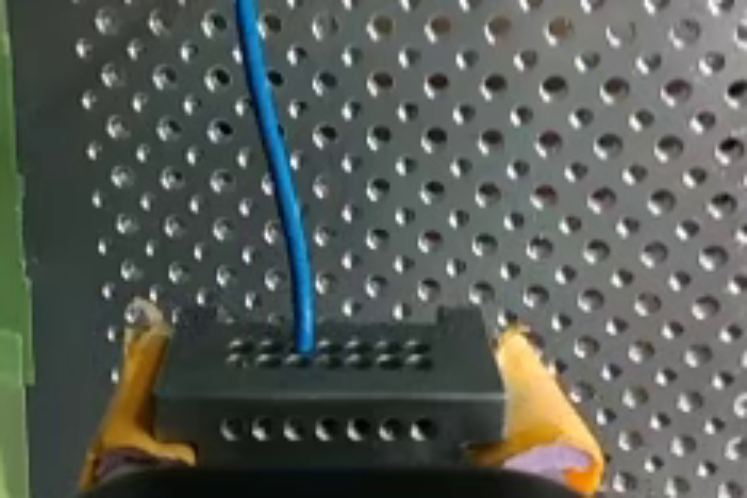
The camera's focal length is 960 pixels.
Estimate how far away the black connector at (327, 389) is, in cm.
11.2
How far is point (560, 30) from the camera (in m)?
0.328
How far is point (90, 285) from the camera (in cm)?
39.5
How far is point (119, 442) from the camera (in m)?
0.111
